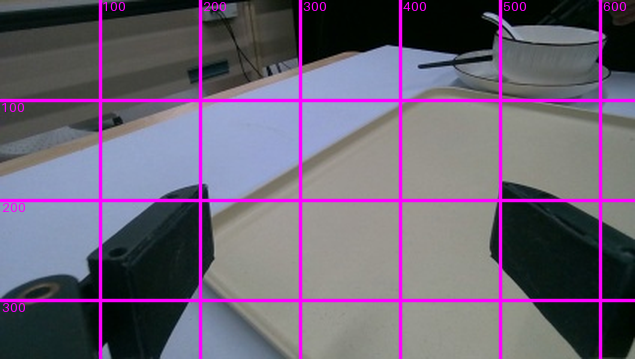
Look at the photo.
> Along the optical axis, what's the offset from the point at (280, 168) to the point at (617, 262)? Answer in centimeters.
-23.6 centimetres.
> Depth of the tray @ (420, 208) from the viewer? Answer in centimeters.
23.6 centimetres.
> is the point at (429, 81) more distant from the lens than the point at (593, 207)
Yes.
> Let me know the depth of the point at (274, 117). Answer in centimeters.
39.5 centimetres.
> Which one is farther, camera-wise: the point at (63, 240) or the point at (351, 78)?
The point at (351, 78).
